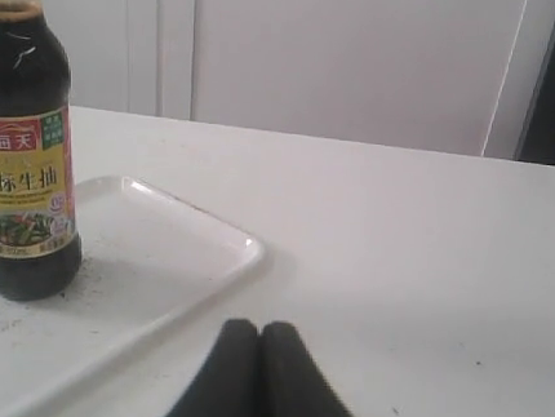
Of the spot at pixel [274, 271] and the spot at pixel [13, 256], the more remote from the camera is the spot at pixel [274, 271].
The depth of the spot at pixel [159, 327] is 40.9 centimeters.
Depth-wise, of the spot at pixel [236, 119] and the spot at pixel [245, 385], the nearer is the spot at pixel [245, 385].
